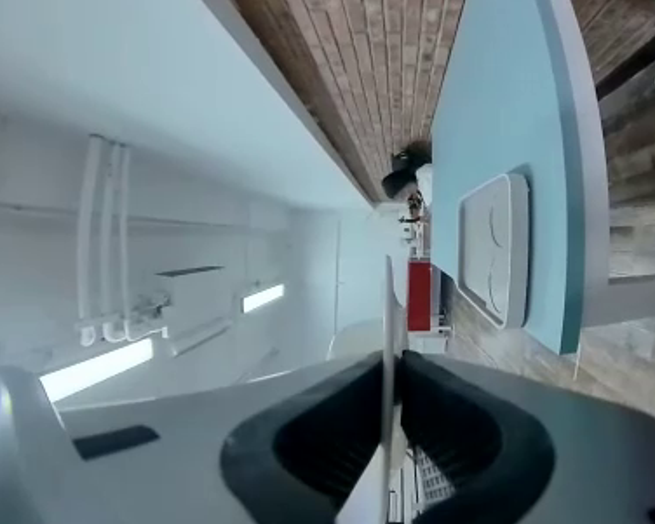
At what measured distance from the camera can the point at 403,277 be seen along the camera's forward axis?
4.660 metres

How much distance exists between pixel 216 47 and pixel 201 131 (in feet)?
2.740

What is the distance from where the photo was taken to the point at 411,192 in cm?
184.3

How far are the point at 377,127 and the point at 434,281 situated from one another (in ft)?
11.047

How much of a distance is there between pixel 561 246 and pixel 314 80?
120.7 centimetres

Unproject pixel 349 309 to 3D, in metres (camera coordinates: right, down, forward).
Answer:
(0.400, 0.911, 5.131)

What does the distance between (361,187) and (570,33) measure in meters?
3.062

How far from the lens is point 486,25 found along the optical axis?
0.346m

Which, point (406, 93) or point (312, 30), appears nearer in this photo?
point (312, 30)

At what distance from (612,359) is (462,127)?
1.114 metres

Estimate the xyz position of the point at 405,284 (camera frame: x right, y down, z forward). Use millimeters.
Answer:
(1382, 436, 4662)

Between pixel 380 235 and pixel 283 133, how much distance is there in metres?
3.533

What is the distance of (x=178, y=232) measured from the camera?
2.770m

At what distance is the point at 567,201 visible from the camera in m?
0.194

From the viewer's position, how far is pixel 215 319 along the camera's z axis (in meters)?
2.844

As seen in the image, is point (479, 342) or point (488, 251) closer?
point (488, 251)

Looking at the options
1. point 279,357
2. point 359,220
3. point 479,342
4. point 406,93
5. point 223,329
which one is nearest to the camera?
point 406,93

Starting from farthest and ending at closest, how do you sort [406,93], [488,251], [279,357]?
[279,357] → [406,93] → [488,251]

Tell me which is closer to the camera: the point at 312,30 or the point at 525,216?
the point at 525,216

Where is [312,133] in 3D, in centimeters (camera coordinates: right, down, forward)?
(-10.7, -71.1, 138.8)

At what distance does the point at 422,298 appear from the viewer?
4053mm

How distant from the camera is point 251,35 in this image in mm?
698

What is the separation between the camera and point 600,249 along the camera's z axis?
0.194 m
